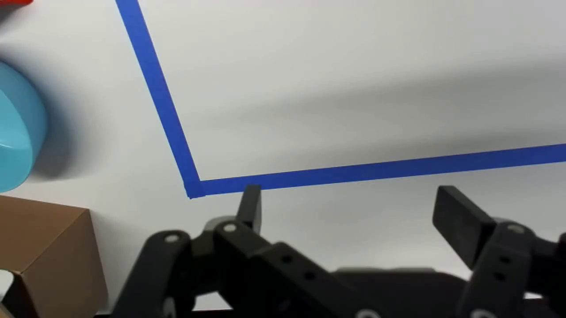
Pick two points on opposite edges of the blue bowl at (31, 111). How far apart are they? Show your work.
Physical size ≈ 11.7 cm
Edge pixels: (23, 76), (23, 182)
Apparent size = 182 - 76 = 106 px
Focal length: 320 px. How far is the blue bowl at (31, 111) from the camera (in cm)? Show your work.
Distance from the camera = focal length * physical size / apparent size = 320 * 11.7 / 106 = 35.3 cm
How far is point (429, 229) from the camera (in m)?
0.399
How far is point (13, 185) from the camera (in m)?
0.374
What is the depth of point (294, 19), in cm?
30.9
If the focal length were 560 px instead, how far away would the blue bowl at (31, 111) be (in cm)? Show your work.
Distance from the camera = focal length * physical size / apparent size = 560 * 11.7 / 106 = 61.8 cm
